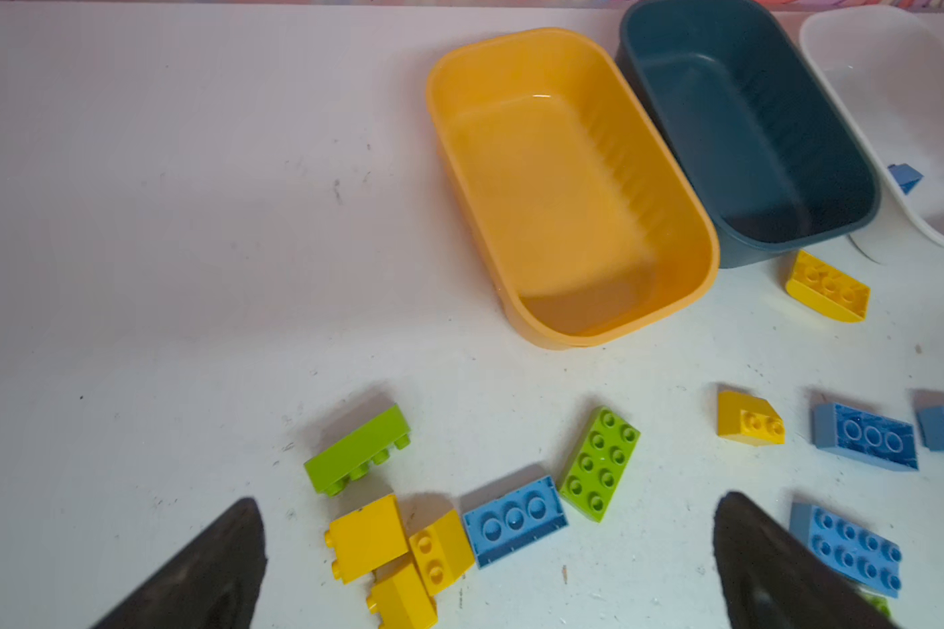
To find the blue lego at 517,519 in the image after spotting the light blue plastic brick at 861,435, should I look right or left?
left
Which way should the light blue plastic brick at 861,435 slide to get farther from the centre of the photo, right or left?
right
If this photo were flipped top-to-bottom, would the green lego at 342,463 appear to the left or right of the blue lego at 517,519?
left
